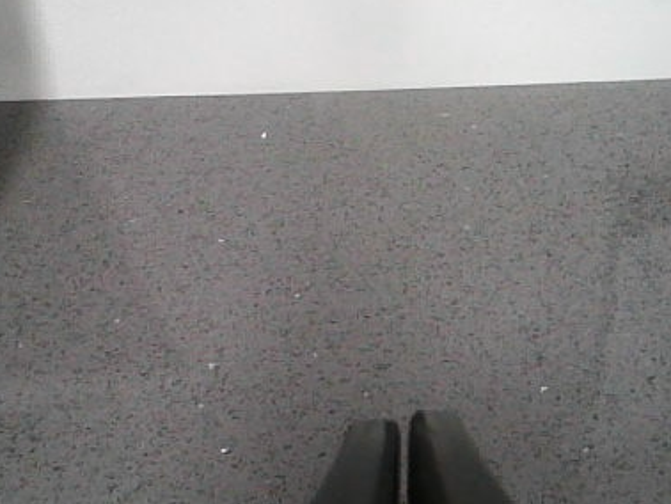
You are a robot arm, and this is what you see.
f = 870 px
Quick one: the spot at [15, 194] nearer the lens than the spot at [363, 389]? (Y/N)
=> N
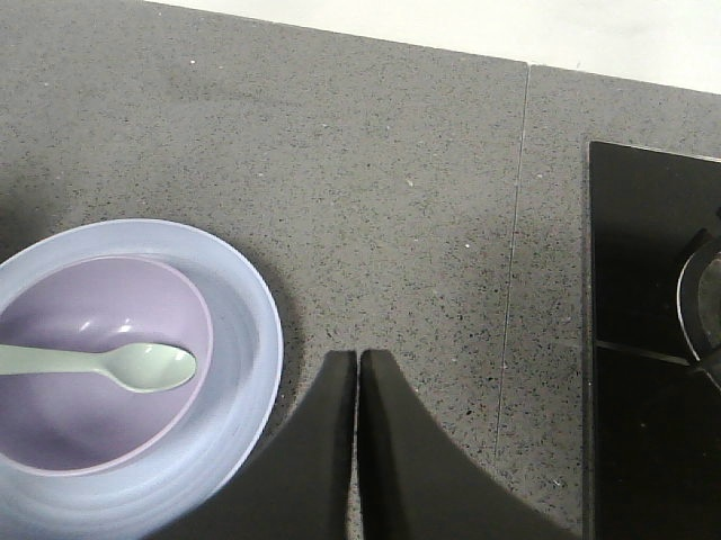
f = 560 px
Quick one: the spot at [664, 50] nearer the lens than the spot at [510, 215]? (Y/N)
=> N
